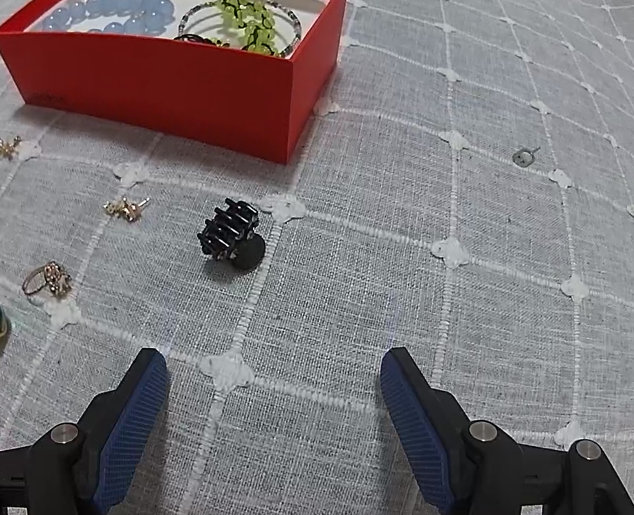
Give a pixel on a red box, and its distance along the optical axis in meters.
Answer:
[162,80], 0.154 meters

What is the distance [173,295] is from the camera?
14.7 cm

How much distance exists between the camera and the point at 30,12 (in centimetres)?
15.9

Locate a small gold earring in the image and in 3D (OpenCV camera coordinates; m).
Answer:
(127, 209), at (-0.085, -0.022, 0.161)

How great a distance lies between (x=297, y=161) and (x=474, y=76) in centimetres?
16.5

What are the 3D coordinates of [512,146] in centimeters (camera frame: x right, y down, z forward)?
(12.4, -6.8, 21.6)

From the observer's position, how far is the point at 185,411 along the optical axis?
0.413 feet

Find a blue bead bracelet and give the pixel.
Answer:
(111, 11)

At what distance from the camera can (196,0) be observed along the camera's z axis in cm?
18.5

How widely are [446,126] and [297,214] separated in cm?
11.2

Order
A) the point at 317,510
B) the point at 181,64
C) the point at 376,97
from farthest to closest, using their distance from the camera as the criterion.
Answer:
the point at 376,97 > the point at 181,64 > the point at 317,510

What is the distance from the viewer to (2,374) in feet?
0.388

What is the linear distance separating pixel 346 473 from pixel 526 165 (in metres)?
0.196

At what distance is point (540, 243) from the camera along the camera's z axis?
182mm

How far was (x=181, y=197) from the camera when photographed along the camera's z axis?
167 mm

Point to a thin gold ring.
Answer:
[48, 278]

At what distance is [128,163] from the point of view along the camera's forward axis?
0.572ft

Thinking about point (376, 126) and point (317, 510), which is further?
point (376, 126)

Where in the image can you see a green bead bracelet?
(247, 20)

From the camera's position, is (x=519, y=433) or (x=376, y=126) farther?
(x=376, y=126)

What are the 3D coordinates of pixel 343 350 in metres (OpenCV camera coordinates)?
(0.010, 0.035, 0.145)

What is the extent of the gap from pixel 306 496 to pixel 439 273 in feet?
0.349
